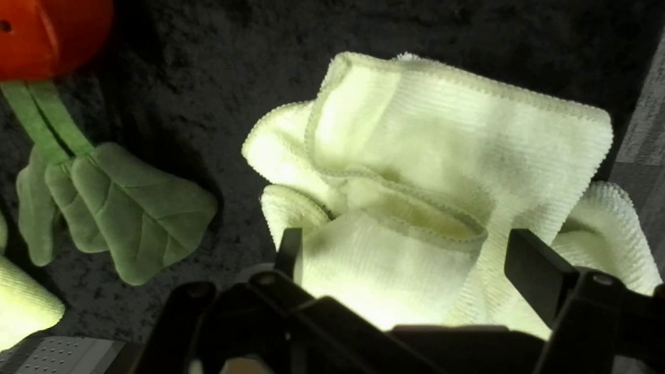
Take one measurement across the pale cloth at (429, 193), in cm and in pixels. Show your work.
Real size ≈ 17.7 cm
Endpoints: (270, 184), (632, 205)
Size in the image = sqrt((632 - 270)^2 + (205 - 184)^2) = 363 px
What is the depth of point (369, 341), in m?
0.08
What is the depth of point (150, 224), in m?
0.20
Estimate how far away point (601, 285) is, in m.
0.11
